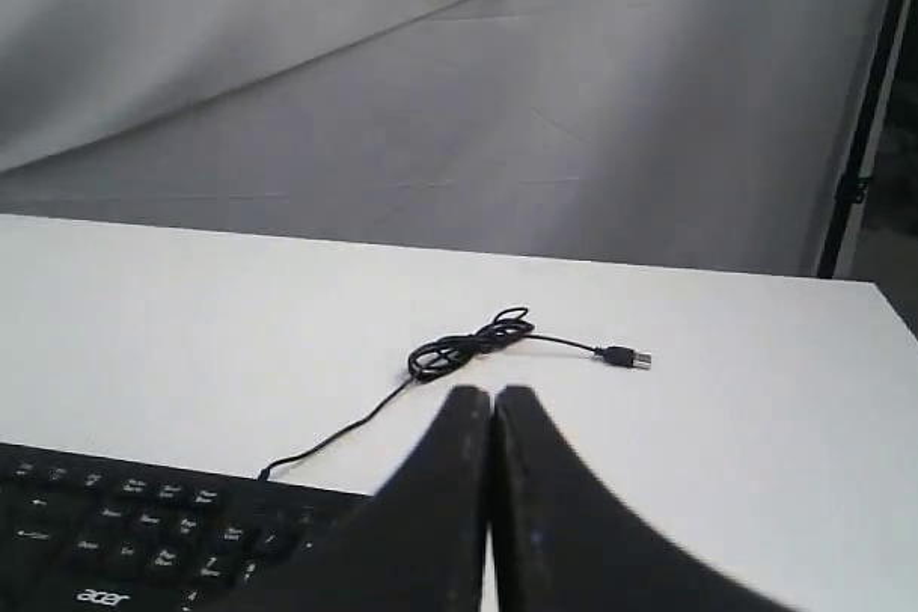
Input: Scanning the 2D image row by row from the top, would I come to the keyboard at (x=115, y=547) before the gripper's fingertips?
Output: No
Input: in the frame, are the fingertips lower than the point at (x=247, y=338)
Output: Yes
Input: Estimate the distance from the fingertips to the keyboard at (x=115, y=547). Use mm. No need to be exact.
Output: Approx. 280 mm
